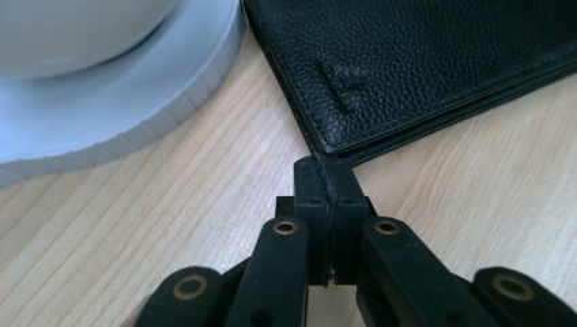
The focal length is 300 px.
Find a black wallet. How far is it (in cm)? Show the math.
Pixel: (391, 67)
Edges: (281, 82), (549, 82)
Size in the image = 549 - 281 = 268 px
Real size: about 11.8 cm
Depth = focal length * real size / size in the image = 300 * 11.8 / 268 = 13.2 cm
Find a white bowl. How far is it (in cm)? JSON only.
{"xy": [63, 36], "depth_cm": 8.3}
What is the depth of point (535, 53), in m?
0.124
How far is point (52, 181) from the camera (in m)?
0.126
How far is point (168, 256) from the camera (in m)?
0.115
